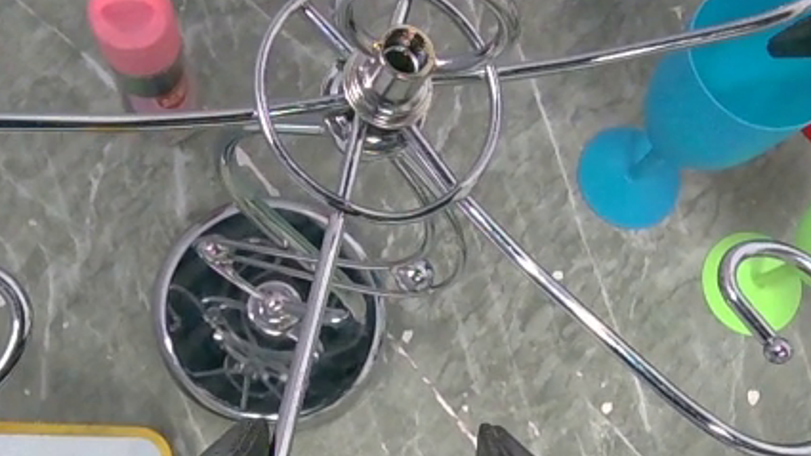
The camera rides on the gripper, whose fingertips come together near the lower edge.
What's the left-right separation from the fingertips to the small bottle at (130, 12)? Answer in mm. left by 128
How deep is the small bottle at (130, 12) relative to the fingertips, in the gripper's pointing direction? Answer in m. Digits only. 0.275
